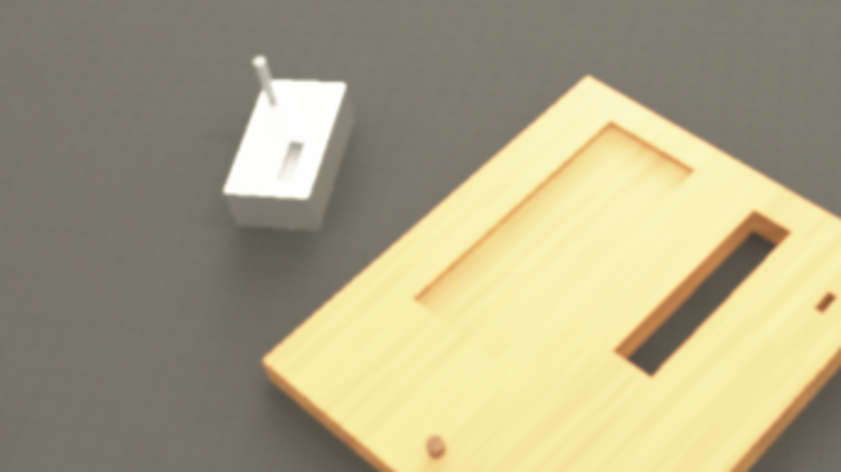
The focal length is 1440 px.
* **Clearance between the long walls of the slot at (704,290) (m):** 0.02
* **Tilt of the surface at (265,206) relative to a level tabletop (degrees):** 88
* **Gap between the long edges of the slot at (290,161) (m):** 0.01
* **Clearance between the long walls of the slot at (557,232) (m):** 0.05
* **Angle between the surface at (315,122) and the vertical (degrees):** 89
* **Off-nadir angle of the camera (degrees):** 39
